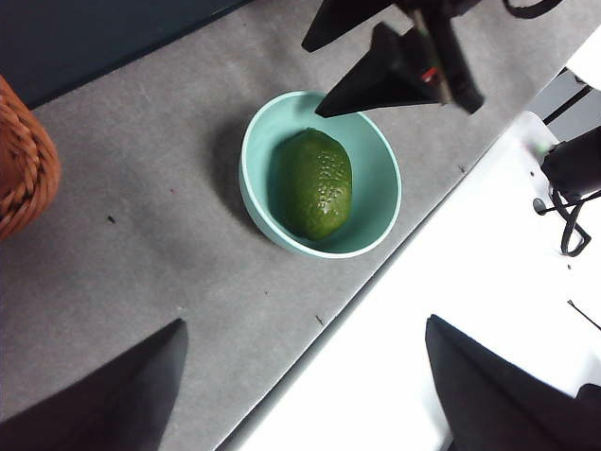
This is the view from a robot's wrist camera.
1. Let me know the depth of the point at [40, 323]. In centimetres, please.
Around 24.8cm.
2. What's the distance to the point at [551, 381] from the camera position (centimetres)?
Around 40.0cm.
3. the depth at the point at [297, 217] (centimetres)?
Around 29.9cm.
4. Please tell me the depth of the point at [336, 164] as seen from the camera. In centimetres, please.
Around 30.1cm.
